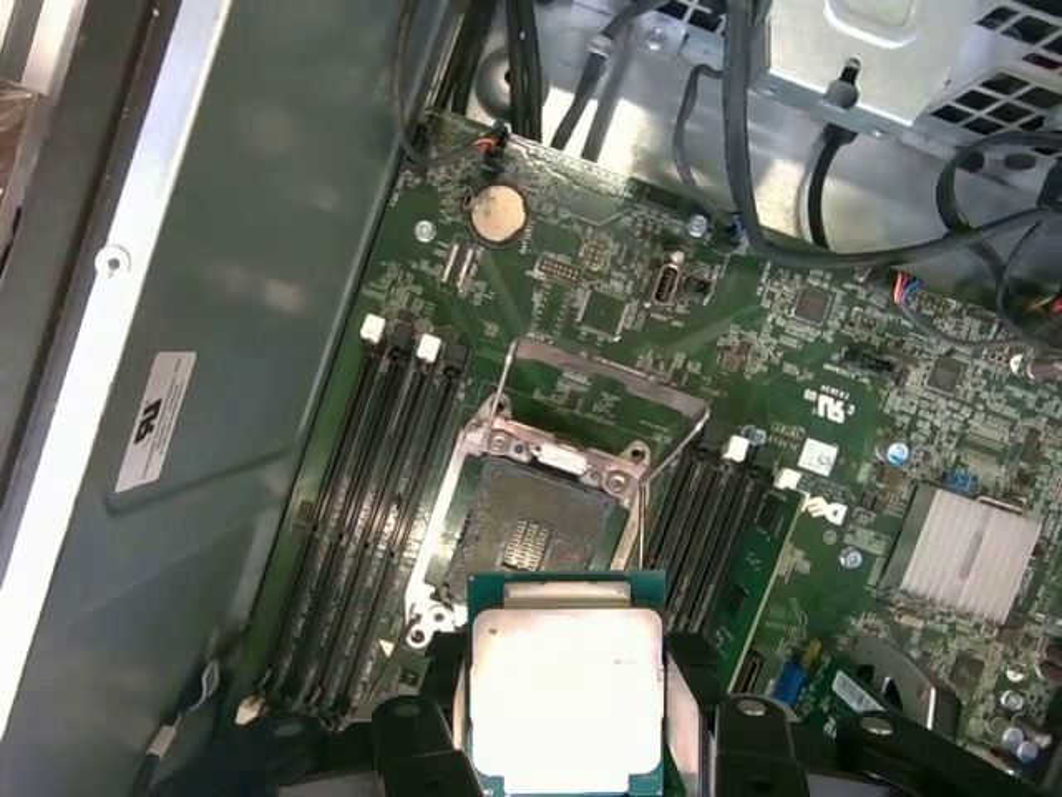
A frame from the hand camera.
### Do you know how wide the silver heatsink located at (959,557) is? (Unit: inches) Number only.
1.8

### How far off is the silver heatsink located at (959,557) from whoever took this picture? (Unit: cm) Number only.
24.4

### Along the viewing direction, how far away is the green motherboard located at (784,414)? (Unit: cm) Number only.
25.3

